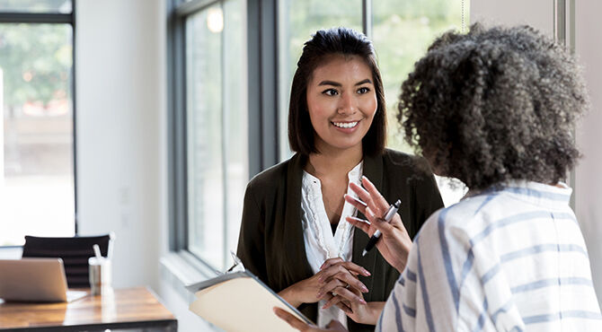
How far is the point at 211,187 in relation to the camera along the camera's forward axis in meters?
5.13

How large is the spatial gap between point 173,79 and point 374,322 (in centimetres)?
429

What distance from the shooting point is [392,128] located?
6.88 ft

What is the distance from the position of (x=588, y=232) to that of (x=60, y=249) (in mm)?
3193

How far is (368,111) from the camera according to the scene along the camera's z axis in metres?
1.88

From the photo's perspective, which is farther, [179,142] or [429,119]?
[179,142]

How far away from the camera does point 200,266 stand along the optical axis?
5246 mm

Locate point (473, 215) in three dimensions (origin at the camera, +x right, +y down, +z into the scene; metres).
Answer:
(0.24, 0.07, 1.05)

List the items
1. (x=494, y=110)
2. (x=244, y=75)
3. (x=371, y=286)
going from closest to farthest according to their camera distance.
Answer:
(x=494, y=110), (x=371, y=286), (x=244, y=75)

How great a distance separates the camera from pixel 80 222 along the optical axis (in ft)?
19.6

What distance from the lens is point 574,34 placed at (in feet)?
5.28

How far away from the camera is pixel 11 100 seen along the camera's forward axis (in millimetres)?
5996

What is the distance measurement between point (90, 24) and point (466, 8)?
4.27 meters

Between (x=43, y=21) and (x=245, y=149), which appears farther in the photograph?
(x=43, y=21)

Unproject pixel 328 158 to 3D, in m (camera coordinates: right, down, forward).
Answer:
(0.07, -0.02, 1.96)

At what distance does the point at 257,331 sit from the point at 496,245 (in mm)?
668

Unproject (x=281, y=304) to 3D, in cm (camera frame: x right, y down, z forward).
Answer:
(-4, 25, 137)

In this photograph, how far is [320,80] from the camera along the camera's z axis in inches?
74.8

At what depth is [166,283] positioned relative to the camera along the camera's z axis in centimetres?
569

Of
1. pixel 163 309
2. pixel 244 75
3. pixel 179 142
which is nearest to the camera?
pixel 163 309

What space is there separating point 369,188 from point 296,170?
421mm

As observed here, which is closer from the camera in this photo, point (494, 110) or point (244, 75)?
point (494, 110)

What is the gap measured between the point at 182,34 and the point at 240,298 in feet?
15.0
